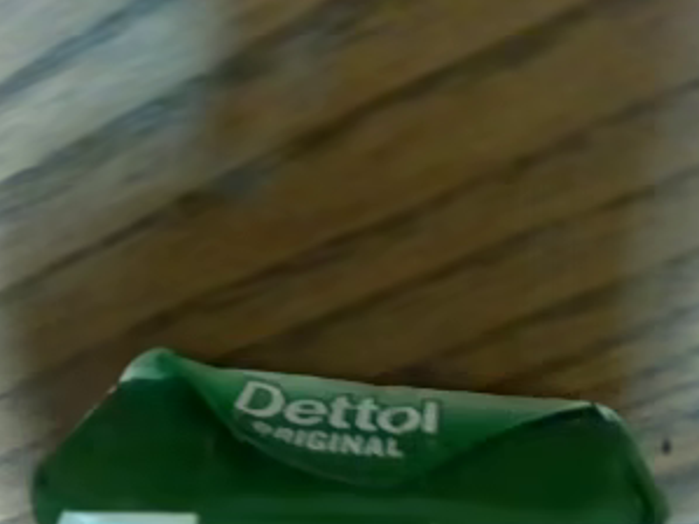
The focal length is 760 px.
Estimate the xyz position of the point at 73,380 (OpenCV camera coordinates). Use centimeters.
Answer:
(-3.2, 1.4, 8.8)

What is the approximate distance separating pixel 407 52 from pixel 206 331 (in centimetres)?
3.7

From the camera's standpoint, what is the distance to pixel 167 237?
0.08 m

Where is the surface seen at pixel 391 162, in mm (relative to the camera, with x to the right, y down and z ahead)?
(4, -10, 76)

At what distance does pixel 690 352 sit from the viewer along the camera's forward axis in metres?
0.08

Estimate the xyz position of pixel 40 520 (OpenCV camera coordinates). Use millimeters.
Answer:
(-27, 23, 65)

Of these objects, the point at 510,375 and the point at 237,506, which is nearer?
the point at 237,506

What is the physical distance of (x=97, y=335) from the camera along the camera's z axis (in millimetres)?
85

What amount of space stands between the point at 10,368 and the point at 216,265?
2.9 centimetres

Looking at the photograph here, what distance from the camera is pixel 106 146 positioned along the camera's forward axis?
7.6 cm

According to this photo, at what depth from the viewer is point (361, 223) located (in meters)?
0.08

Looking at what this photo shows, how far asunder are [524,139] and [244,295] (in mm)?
33

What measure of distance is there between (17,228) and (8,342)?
0.048ft

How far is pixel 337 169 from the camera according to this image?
0.08 metres

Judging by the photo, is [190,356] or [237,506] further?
[190,356]

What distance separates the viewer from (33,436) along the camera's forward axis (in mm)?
92

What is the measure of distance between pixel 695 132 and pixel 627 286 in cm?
1.7

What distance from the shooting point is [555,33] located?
7.0 centimetres

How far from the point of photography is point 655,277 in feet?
0.26
